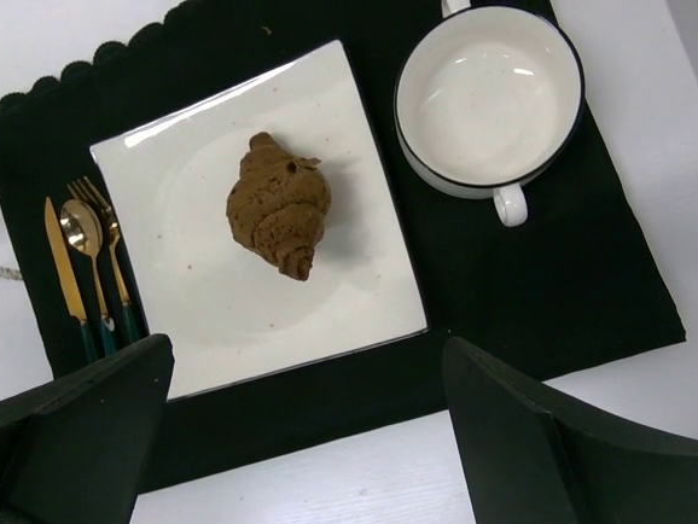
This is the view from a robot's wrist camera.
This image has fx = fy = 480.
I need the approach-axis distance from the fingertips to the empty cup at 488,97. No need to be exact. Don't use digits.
two hundred ten millimetres

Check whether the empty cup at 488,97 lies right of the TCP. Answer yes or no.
yes

